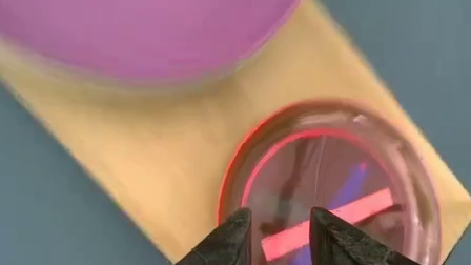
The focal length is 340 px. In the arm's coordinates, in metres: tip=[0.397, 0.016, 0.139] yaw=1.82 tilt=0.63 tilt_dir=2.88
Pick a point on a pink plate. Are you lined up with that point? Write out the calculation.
Pink plate: at (336, 200)
Spot straight below the gripper: (204, 230)
Offset right in the picture: about 0.075 m
Offset up in the picture: about 0.019 m
Picture right, in the arm's axes = (cos(yaw), sin(yaw)) = (cos(1.82), sin(1.82)) = (-0.247, 0.969)
Picture up, in the arm's axes = (-sin(yaw), cos(yaw)) = (-0.969, -0.247)
Move = offset right * picture right + offset up * picture up = 0.075 * (-0.247, 0.969) + 0.019 * (-0.969, -0.247) = (-0.037, 0.068) m
New position = tip + move = (0.397, 0.016) + (-0.037, 0.068) = (0.360, 0.084) m
Length of the move = sqrt((-0.037)^2 + 0.068^2) = 0.077 m
Lined up (within 0.02 m)? 0.077 >= 0.02, so no
